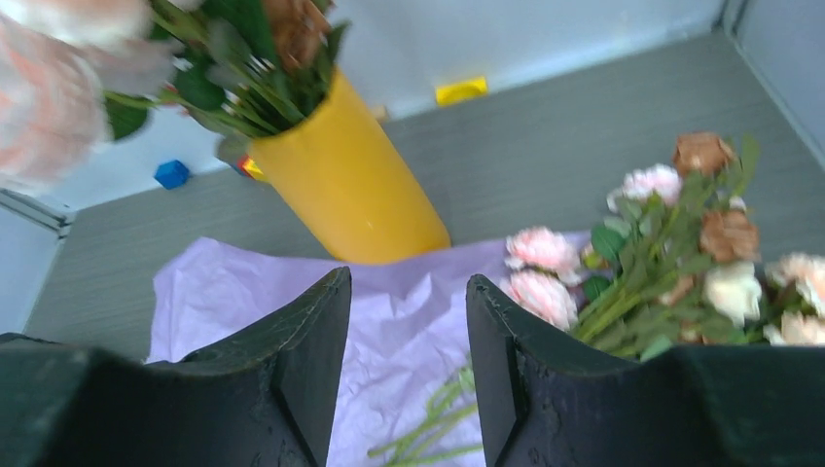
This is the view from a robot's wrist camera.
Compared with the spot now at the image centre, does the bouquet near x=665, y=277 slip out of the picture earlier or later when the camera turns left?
earlier
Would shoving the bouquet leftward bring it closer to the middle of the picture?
yes
